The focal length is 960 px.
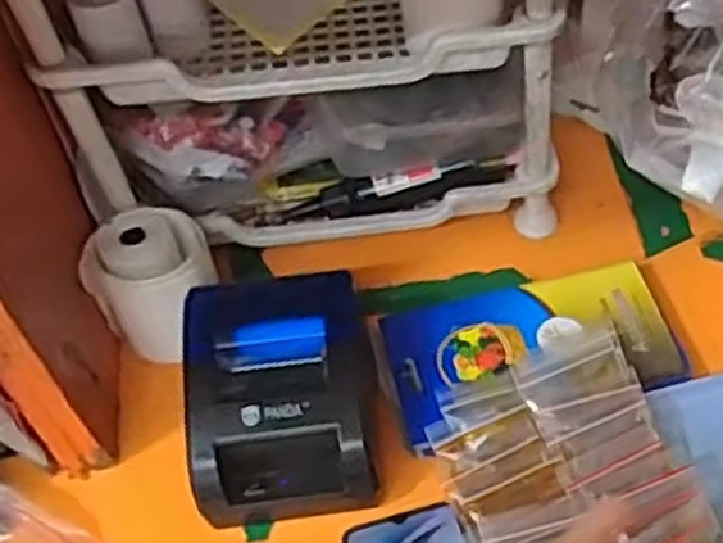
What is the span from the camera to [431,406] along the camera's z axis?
0.63m

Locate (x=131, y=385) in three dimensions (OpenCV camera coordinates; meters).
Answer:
(-0.155, 0.081, 0.702)

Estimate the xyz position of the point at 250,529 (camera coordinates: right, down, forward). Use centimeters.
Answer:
(-6.8, 16.3, 61.5)

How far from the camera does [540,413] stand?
604 millimetres

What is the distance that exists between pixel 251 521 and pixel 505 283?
0.840ft

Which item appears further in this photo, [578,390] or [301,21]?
[301,21]

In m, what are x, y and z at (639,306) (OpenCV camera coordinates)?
(0.196, 0.023, 0.664)

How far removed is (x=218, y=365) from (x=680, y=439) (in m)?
0.30

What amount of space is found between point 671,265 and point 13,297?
0.45 metres

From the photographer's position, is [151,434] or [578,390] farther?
[151,434]

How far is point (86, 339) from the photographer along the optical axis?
2.185ft

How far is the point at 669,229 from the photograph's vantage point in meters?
0.74

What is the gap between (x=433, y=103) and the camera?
70.2 centimetres

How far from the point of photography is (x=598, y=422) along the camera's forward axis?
1.946 feet

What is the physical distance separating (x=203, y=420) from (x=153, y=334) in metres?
0.12

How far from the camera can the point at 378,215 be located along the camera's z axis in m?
0.76

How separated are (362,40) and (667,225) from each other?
0.27 m

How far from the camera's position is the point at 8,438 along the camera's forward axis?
619 millimetres

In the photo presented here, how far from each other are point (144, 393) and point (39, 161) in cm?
16.3

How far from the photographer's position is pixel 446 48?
62.8cm
